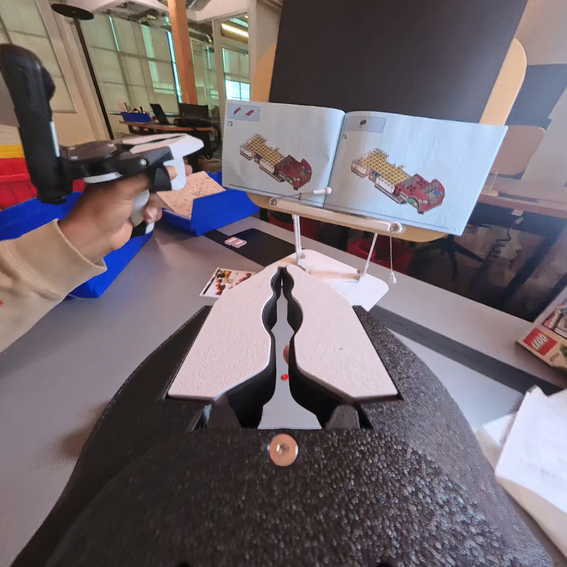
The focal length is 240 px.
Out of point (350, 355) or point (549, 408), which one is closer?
point (350, 355)

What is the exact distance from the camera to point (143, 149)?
26.8cm

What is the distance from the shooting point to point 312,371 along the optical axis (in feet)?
0.230

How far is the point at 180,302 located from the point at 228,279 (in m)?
0.103

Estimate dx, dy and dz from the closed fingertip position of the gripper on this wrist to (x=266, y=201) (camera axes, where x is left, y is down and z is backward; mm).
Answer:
(30, -134, -270)

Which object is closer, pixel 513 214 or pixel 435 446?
pixel 435 446

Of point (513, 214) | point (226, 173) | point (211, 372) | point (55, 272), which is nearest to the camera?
point (211, 372)

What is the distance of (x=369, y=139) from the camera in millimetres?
313

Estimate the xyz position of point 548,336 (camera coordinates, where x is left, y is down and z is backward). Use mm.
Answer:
(-379, 76, -340)

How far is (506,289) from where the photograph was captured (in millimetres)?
1596

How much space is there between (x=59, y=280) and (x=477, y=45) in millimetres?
547

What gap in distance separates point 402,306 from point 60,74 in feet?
25.975

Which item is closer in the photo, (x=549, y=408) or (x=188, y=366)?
(x=188, y=366)

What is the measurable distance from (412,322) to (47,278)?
0.515m

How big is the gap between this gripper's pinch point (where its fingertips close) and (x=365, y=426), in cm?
9.8

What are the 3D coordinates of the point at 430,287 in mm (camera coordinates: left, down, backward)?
(-307, 9, -497)

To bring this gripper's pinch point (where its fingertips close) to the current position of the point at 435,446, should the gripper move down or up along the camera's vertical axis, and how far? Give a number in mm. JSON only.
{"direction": "down", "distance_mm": 45}

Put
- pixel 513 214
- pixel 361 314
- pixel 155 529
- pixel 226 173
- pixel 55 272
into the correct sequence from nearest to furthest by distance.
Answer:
pixel 155 529 → pixel 361 314 → pixel 55 272 → pixel 226 173 → pixel 513 214

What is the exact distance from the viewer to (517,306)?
65.78 inches

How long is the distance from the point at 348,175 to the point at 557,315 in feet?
1.143

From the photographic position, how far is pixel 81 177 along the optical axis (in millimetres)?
245

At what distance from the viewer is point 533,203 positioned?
3.683 ft

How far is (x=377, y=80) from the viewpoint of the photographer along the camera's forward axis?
0.305 metres

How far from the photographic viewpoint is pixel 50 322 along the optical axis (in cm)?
35.9

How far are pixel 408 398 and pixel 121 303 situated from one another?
457 millimetres

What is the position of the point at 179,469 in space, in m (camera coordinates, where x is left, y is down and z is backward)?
(0.020, 0.036, -0.047)

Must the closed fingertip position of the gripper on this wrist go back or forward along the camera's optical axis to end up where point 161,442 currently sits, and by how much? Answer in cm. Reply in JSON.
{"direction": "back", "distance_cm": 9.0}
